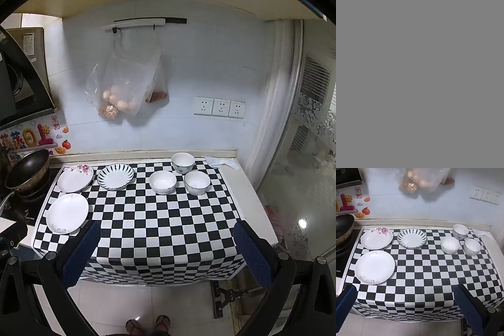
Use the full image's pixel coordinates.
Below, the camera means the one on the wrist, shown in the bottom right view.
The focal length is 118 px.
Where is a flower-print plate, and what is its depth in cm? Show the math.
Location: (377, 239)
Opposite edges: (361, 240), (393, 236)
Size in the image = √((393 - 361)² + (240 - 236)²) = 32 px
Real size ≈ 19.2 cm
Distance from the camera = focal length · real size / size in the image = 118 · 19.2 / 32 = 70.8 cm
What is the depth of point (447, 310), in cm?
46.8
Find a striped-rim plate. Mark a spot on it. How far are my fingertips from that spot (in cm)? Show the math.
Where the fingertips would meet: pixel (404, 281), depth ≈ 13.1 cm
Striped-rim plate: pixel (411, 238), depth ≈ 67.4 cm
Forward = object depth - fingertip depth = 67.4 - 13.1 = 54.3 cm
Right of the fingertips ≈ 4.4 cm
Down from the fingertips ≈ -10.3 cm
Straight-line distance = √(forward² + right² + down²) = √(54.3² + 4.4² + (-10.3)²) = 55.4 cm
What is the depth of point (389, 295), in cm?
44.6
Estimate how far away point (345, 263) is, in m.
0.547
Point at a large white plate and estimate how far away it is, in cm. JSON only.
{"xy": [374, 267], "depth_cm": 54.0}
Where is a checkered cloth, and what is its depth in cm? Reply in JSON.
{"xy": [433, 277], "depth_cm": 50.2}
